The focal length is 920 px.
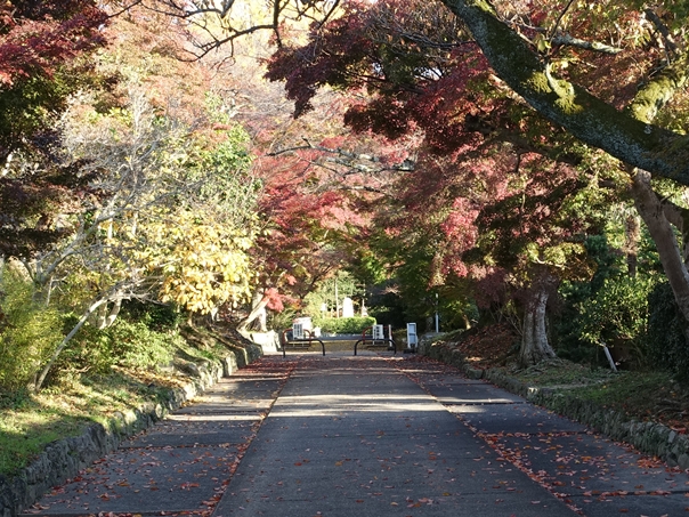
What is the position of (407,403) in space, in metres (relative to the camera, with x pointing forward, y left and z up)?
(16.67, -1.15, -2.63)

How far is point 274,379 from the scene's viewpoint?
78.0 feet

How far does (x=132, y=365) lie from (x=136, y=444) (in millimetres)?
5821

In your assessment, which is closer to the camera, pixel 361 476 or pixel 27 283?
pixel 361 476

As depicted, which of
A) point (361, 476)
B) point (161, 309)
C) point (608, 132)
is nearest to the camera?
point (608, 132)

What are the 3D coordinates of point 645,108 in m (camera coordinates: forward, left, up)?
(8.70, -2.86, 1.42)

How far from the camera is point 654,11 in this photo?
38.1 ft

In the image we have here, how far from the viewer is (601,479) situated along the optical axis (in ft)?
29.7

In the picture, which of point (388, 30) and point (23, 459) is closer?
point (23, 459)

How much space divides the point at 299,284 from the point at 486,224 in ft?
84.2

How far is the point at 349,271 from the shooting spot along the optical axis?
170ft

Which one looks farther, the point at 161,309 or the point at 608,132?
the point at 161,309

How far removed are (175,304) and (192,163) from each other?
133 inches

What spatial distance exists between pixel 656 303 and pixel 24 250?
344 inches

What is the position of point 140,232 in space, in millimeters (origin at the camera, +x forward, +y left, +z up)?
(15975, 3528, 455)

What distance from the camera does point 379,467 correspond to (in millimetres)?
9988

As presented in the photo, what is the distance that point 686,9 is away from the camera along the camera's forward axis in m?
7.82

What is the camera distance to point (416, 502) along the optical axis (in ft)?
26.7

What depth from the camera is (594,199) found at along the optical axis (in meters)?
13.1

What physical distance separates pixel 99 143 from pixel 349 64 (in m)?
4.21

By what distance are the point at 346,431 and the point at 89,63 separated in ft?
20.1

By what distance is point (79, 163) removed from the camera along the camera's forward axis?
10.6m

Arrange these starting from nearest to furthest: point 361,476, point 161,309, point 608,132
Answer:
point 608,132
point 361,476
point 161,309
